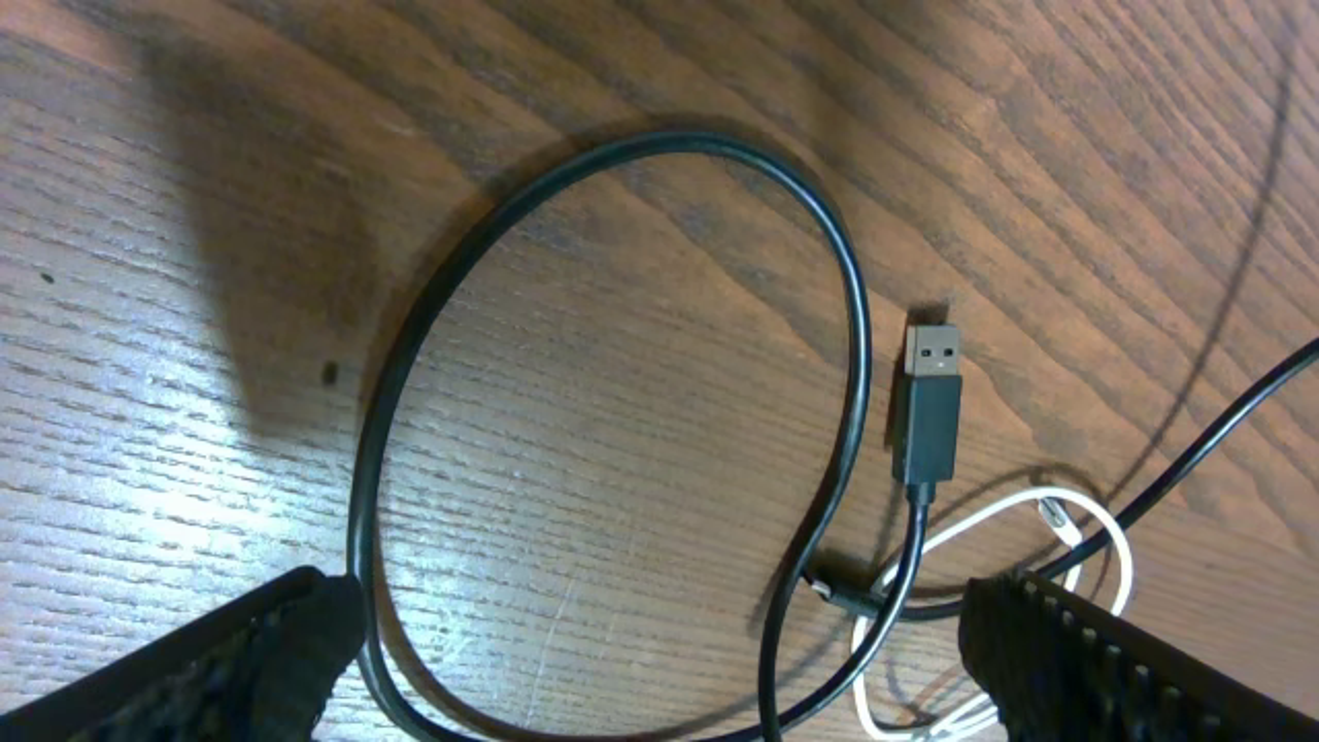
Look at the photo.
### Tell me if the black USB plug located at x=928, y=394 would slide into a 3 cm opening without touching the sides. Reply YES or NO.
YES

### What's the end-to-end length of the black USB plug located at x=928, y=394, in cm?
4.7

